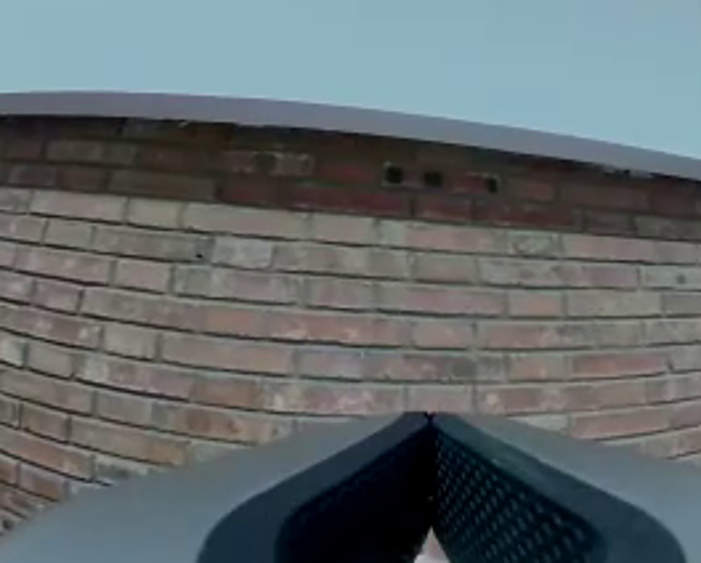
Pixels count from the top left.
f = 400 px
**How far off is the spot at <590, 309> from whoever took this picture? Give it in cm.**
The z-distance from the camera to the spot at <590, 309> is 71.3 centimeters.

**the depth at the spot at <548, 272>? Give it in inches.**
The camera is separated from the spot at <548, 272> by 28.6 inches.

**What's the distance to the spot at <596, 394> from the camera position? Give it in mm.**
The camera sees the spot at <596, 394> at a depth of 690 millimeters.

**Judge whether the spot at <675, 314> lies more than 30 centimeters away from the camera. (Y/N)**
Y

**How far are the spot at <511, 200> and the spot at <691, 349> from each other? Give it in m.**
Measured in 3D, the distance from the spot at <511, 200> to the spot at <691, 349> is 0.541 meters.

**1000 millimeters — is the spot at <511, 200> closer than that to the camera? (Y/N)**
Y

